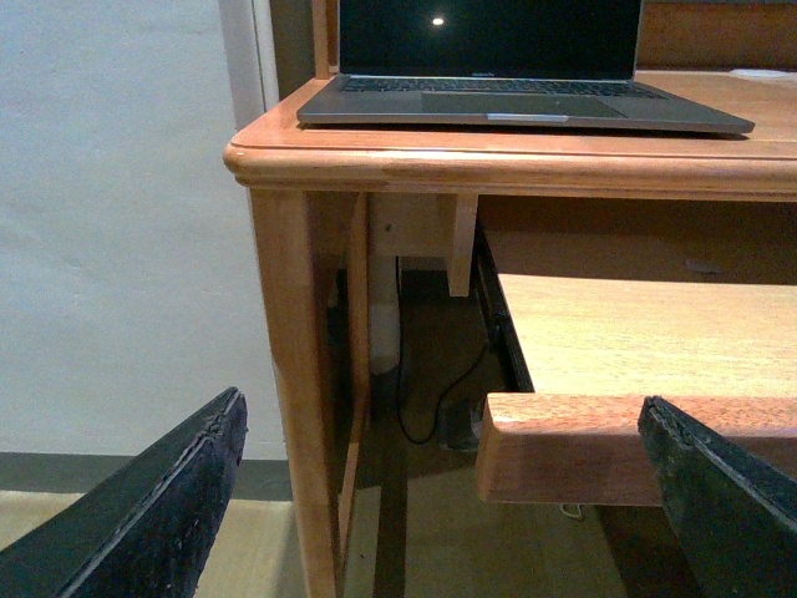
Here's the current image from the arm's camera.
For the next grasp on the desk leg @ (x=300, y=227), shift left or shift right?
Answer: left
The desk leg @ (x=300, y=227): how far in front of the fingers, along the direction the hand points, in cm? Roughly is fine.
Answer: 24 cm
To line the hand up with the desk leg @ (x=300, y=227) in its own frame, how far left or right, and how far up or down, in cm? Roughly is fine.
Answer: left 7 cm, down 5 cm
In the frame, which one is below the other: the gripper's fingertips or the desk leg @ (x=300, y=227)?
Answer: the gripper's fingertips
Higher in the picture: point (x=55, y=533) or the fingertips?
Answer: the fingertips
